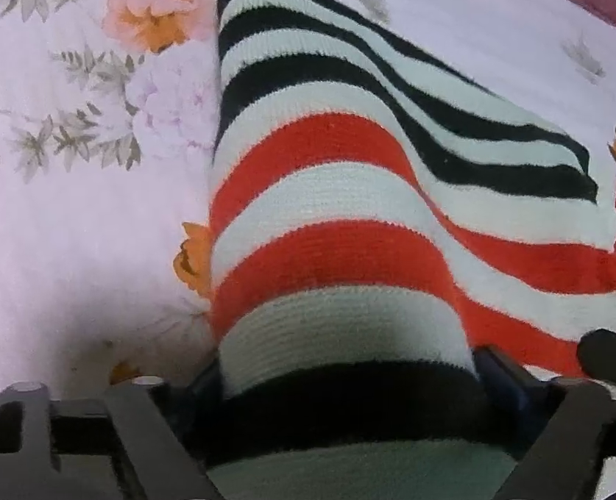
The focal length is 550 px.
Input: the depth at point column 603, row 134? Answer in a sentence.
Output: In camera coordinates, point column 603, row 134 has a depth of 35.6cm.
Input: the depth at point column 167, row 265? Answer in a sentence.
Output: In camera coordinates, point column 167, row 265 has a depth of 17.9cm.
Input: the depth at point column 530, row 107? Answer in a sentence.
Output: In camera coordinates, point column 530, row 107 has a depth of 32.7cm.
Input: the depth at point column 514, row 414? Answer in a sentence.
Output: In camera coordinates, point column 514, row 414 has a depth of 11.5cm.
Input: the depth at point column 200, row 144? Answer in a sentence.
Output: In camera coordinates, point column 200, row 144 has a depth of 20.9cm.
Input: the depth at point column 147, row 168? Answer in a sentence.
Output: In camera coordinates, point column 147, row 168 has a depth of 19.4cm.
